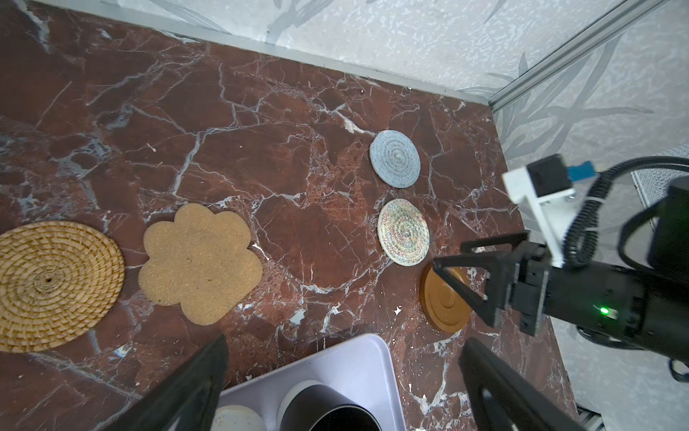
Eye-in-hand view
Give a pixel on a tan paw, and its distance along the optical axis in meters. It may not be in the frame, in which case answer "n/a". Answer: [199, 263], 0.27 meters
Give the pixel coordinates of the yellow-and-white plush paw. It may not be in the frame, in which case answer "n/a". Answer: n/a
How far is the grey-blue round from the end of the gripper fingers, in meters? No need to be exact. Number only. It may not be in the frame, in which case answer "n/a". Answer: 0.38
